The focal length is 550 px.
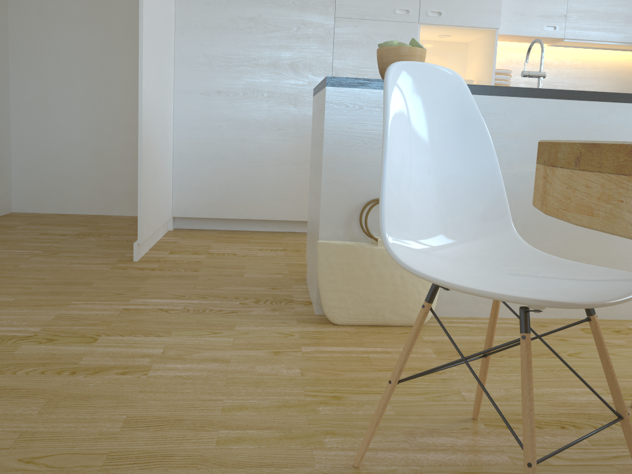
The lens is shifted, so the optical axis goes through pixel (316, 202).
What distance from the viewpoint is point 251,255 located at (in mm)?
3226

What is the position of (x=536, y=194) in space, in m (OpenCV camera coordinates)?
(0.22, -0.01, 0.54)

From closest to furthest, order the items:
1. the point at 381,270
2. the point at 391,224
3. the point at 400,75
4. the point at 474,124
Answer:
the point at 391,224 → the point at 400,75 → the point at 474,124 → the point at 381,270

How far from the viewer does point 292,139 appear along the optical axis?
3.91m

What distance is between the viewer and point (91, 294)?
2.35 meters

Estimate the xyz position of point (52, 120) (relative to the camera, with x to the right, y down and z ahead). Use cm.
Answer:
(-208, -65, 432)

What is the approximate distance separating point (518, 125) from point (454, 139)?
103cm

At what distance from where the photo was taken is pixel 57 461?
1.18 m

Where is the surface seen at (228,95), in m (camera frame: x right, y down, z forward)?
(-0.62, -0.75, 3.83)

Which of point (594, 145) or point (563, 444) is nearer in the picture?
point (594, 145)

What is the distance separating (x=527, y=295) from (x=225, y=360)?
1.07 metres

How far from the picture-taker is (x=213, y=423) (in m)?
1.36

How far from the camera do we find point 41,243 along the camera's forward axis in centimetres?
330

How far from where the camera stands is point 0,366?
162cm

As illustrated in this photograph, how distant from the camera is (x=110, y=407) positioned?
1411 mm

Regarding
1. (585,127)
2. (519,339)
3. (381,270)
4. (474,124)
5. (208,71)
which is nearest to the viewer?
(519,339)

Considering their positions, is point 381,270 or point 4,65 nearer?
point 381,270

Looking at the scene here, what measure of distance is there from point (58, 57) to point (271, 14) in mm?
1775

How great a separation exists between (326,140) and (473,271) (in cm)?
108

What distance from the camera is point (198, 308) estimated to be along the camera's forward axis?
2222mm

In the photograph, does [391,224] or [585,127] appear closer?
[391,224]

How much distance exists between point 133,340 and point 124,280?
79 cm

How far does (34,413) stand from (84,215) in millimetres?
3285
